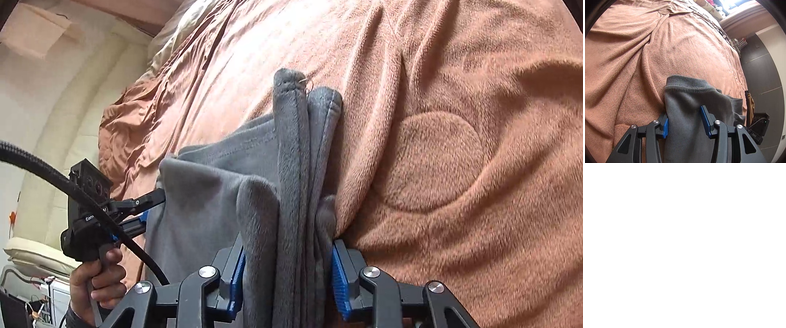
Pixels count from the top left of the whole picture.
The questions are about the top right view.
**So which is further, point (x=688, y=66) or point (x=626, y=70)?
[a] point (x=688, y=66)
[b] point (x=626, y=70)**
a

**Say the depth of the grey garment at (x=685, y=97).
[a] 19.0 cm
[b] 3.8 cm
[c] 6.5 cm
[d] 11.1 cm**
d

**Need the camera-distance difference: point (x=723, y=28) minus point (x=658, y=41).
[a] 90.2 cm
[b] 180.6 cm**
a

**How far is the blanket at (x=635, y=56) from me, looking through this camera?
[a] 22.4 cm
[b] 10.2 cm
[c] 4.6 cm**
b

**Give me the range from the camera to point (x=688, y=79).
[a] 6.3 cm
[b] 12.6 cm
[c] 50.5 cm
[d] 25.2 cm**
b

**If you stretched a string from the blanket at (x=635, y=56) straight to the grey garment at (x=685, y=97), how long would it be?
[a] 7.0 cm
[b] 2.9 cm
[c] 4.5 cm
[d] 10.8 cm**
d

